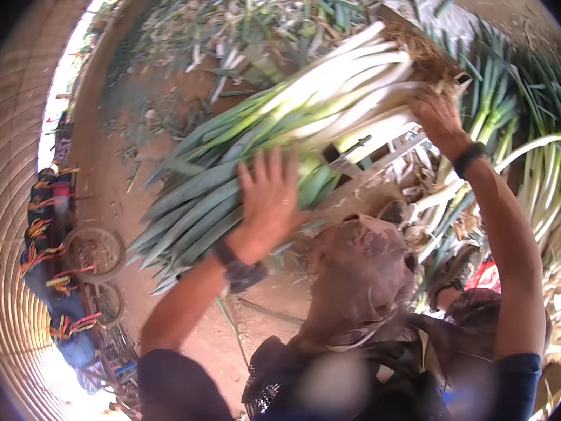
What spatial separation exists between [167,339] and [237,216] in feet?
0.767

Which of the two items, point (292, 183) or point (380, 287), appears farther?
point (292, 183)

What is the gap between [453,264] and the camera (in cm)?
53.0

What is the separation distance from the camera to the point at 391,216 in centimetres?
60.1

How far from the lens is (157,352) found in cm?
38.1

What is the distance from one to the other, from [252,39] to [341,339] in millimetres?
1174

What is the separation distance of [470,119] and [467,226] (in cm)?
34.9

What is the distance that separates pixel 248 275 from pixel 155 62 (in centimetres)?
190.2

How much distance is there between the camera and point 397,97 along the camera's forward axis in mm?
365

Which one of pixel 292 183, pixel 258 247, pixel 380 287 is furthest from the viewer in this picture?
pixel 292 183

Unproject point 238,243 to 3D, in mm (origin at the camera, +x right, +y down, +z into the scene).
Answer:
(-60, 47, 300)

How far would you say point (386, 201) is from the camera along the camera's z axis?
65.4cm

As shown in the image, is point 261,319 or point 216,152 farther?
point 261,319

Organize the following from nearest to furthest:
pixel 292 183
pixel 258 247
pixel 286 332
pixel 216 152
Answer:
pixel 258 247
pixel 292 183
pixel 216 152
pixel 286 332

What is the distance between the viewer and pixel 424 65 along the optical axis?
31.6 cm

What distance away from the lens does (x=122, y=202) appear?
157.0 cm

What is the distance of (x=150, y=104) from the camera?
4.023ft

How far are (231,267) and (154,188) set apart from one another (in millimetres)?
1221

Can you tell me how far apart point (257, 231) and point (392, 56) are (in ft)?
1.618

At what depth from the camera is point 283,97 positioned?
42.4 centimetres

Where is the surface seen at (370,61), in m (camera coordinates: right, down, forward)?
(0.206, -0.353, 0.387)

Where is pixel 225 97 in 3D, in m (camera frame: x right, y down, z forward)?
(-0.272, -0.549, 0.925)

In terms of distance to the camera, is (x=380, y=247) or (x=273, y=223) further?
(x=273, y=223)
